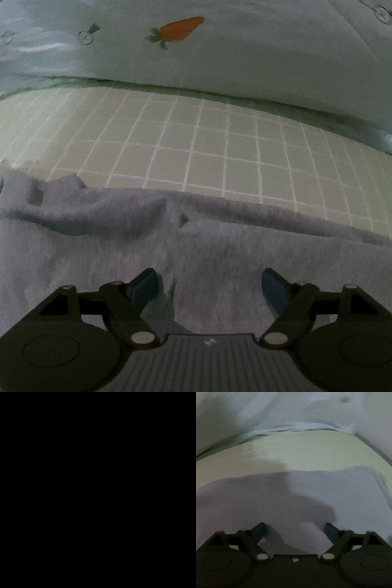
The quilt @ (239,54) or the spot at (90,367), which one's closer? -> The spot at (90,367) is nearer the lens.
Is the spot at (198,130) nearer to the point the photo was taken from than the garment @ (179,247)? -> No.
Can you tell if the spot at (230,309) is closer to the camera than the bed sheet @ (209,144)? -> Yes.
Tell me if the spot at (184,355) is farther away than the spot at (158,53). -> No.
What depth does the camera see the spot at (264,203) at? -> Approximately 20.3 cm.
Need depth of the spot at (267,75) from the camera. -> 25.0 cm from the camera.
